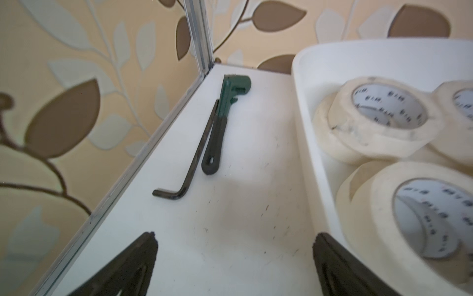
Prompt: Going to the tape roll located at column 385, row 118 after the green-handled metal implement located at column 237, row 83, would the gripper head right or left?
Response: Right.

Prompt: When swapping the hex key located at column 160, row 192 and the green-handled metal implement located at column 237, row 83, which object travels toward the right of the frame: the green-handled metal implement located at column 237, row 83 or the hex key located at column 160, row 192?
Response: The hex key.

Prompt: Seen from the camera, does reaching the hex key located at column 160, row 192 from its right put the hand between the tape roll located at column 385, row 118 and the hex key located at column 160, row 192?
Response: Yes.

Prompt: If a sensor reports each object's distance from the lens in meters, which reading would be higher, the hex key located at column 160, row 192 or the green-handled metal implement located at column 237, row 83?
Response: The green-handled metal implement.

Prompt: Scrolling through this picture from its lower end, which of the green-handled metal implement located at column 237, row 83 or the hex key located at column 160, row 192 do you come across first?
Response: The hex key.

